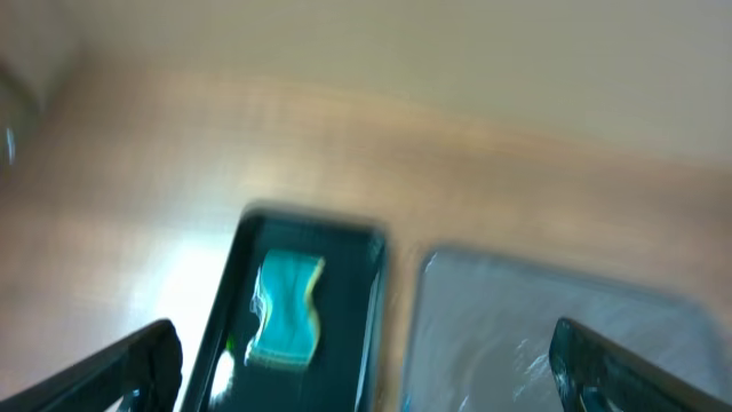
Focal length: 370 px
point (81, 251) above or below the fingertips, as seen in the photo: above
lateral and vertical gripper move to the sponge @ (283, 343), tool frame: left by 9.2 cm, then down by 24.3 cm
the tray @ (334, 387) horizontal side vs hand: left
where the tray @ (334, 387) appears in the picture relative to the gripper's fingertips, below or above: below
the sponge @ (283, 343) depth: 40.9 cm
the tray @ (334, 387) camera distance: 41.1 cm
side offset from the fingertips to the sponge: left by 9.2 cm
